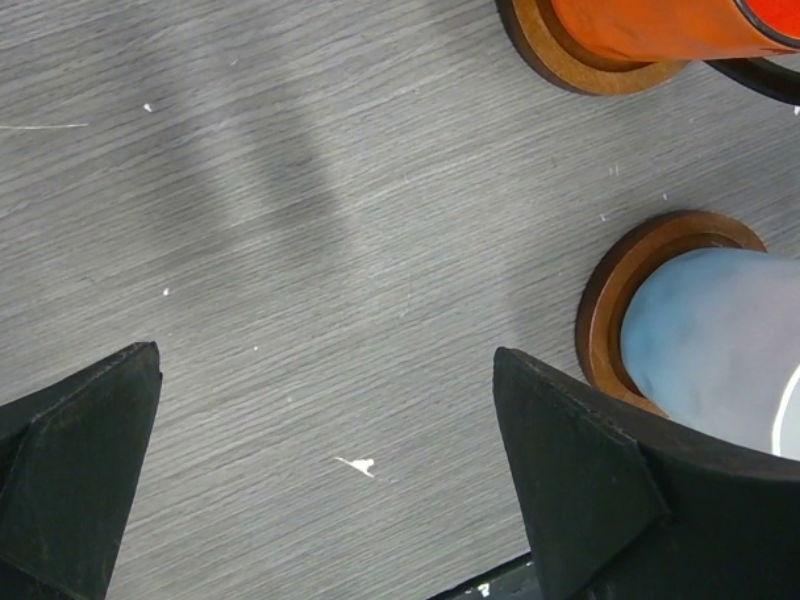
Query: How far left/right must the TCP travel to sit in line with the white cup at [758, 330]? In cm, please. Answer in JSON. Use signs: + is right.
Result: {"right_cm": 16.1}
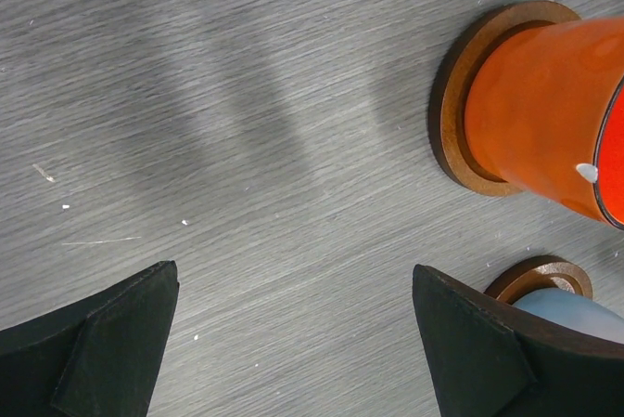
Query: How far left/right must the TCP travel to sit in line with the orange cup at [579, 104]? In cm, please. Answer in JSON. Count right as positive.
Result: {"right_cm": 11.0}
